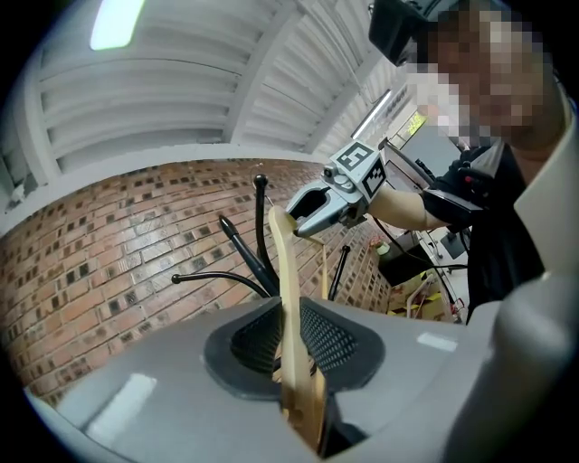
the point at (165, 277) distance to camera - 0.365 m
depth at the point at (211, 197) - 0.656 m
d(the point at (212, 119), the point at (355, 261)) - 1.700 m
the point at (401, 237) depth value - 1.070 m
